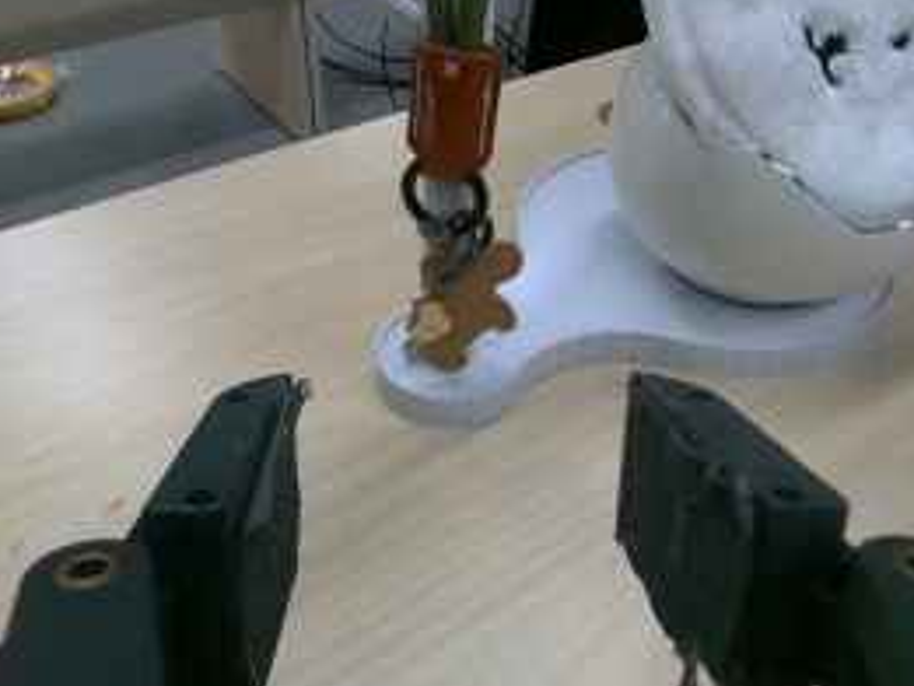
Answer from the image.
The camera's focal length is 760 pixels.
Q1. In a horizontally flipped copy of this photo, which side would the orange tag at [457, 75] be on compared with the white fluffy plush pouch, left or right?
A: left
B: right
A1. B

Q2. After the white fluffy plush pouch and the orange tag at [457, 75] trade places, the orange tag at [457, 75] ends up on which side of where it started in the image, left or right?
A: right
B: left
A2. A

